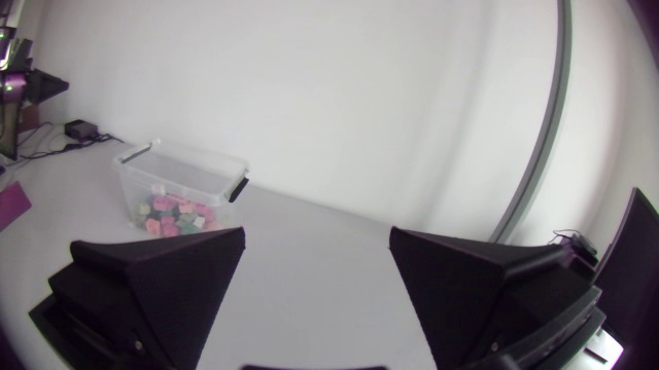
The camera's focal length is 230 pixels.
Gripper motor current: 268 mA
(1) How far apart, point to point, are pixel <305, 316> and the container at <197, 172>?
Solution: 0.414 m.
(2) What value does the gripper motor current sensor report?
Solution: The gripper motor current sensor reports 268 mA.
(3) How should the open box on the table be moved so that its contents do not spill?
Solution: Keep it level and move it slowly.
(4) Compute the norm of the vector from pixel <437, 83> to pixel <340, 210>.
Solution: 0.527 m.
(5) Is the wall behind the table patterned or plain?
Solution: The wall is plain white, with no visible pattern on its surface.
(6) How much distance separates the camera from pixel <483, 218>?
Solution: 0.774 m.
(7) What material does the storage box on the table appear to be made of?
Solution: The storage box appears to be made of clear plastic.
